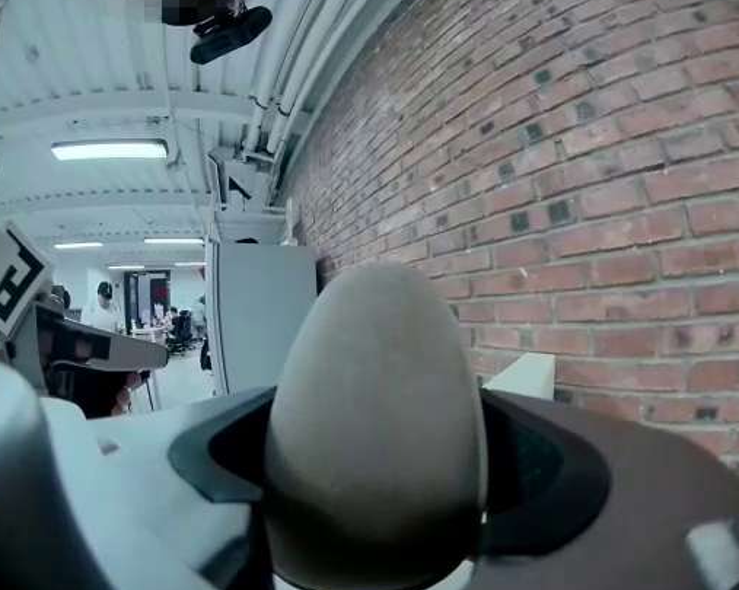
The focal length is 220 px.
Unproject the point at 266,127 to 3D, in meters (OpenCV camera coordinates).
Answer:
(-0.913, -1.433, 1.508)

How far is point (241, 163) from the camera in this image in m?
1.82

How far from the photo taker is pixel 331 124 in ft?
3.76

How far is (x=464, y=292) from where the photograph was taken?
0.51m

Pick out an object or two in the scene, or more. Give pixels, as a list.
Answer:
- glasses case [372,418]

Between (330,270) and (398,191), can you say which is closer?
(398,191)

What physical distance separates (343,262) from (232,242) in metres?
0.55

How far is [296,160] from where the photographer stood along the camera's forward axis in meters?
1.83

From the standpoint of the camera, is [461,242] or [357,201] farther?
[357,201]

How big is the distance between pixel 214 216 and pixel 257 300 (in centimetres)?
94.6

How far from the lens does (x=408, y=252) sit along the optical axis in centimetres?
66.8

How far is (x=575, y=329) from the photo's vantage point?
0.31 meters

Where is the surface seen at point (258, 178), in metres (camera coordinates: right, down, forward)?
(-1.251, -1.284, 2.127)

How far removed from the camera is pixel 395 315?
0.08 m

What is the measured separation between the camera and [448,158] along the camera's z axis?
50.6cm

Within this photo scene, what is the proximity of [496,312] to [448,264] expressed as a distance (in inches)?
6.89

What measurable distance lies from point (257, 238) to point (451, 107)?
2.12m

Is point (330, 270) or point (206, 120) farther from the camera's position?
point (206, 120)
